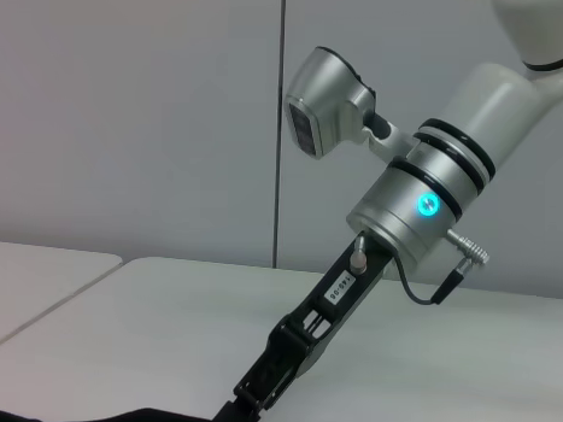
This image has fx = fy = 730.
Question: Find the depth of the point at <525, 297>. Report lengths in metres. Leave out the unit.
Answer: 0.765

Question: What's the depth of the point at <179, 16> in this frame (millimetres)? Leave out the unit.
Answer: 806

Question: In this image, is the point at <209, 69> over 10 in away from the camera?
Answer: yes

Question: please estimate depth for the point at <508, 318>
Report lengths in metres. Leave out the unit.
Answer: 0.699

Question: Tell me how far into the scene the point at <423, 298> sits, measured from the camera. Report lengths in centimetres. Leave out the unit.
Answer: 75.3

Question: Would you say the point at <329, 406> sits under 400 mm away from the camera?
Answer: no

